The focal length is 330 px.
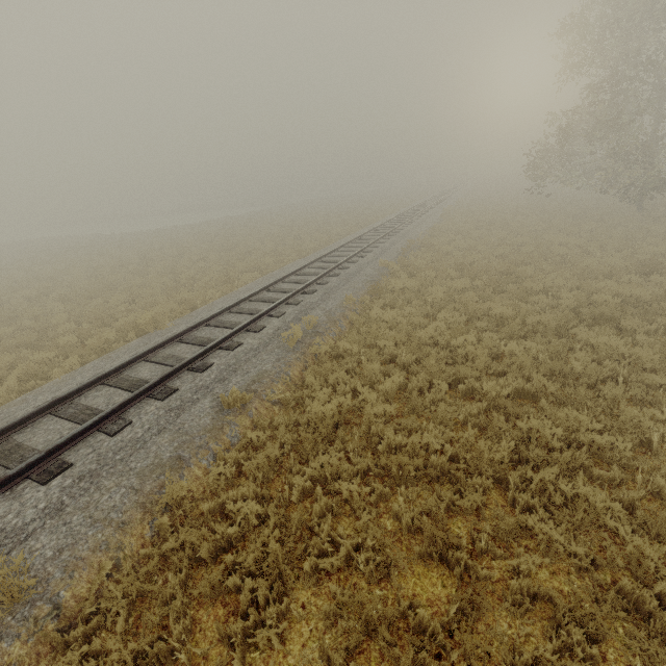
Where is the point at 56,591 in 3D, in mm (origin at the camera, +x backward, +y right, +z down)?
(-3887, -3225, 3018)

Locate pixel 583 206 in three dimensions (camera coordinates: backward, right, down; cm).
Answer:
(-2552, 1918, -969)

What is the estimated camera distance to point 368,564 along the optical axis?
416 cm

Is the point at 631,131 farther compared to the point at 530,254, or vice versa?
the point at 631,131

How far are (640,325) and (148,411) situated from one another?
11837mm

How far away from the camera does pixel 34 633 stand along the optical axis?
3609 millimetres

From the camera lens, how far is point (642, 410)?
231 inches

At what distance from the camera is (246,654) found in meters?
3.56

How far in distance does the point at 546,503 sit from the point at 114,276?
20.7m

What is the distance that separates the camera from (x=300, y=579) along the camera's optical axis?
4117 mm

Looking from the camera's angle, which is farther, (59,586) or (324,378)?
(324,378)

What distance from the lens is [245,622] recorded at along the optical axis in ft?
11.6

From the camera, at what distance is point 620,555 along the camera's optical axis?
3.75 metres

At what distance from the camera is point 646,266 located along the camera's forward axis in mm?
11898

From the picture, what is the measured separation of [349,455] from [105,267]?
71.0ft

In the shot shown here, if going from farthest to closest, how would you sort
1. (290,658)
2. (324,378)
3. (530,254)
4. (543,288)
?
(530,254) > (543,288) > (324,378) > (290,658)

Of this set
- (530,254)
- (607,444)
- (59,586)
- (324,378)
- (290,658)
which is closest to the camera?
(290,658)

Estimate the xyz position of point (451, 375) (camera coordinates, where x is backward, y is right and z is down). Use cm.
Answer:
(-741, 263, 94)

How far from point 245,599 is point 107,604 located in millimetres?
1669

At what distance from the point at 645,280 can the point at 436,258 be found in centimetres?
763

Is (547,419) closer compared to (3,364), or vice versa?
(547,419)

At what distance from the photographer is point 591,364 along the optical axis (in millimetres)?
7113
